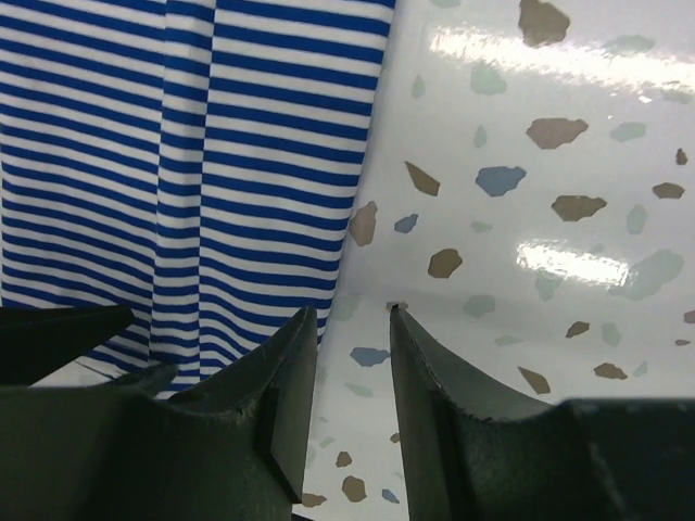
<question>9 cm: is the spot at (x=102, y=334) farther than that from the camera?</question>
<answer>Yep</answer>
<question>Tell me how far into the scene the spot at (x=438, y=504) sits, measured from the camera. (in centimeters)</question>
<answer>7.1 cm</answer>
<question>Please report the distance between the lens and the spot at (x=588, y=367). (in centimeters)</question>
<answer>18.8 cm</answer>
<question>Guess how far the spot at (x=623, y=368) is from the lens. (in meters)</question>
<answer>0.185 m</answer>
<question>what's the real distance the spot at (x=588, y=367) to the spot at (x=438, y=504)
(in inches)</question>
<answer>5.8 in</answer>
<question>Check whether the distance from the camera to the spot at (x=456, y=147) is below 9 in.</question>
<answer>Yep</answer>
